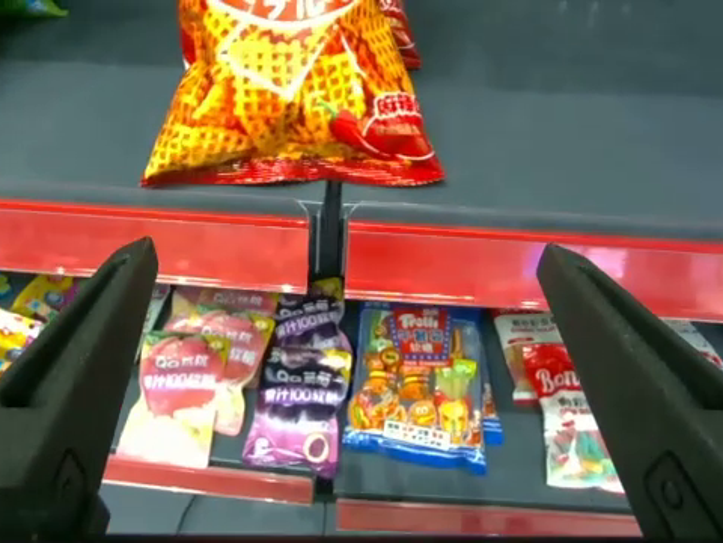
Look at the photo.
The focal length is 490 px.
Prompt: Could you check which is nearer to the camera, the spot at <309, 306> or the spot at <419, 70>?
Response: the spot at <419, 70>

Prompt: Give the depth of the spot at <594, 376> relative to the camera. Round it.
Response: 11 cm

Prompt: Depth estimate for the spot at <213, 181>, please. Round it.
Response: 25 cm

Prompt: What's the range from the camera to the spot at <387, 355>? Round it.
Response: 64 cm

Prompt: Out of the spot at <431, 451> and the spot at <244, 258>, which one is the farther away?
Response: the spot at <431, 451>

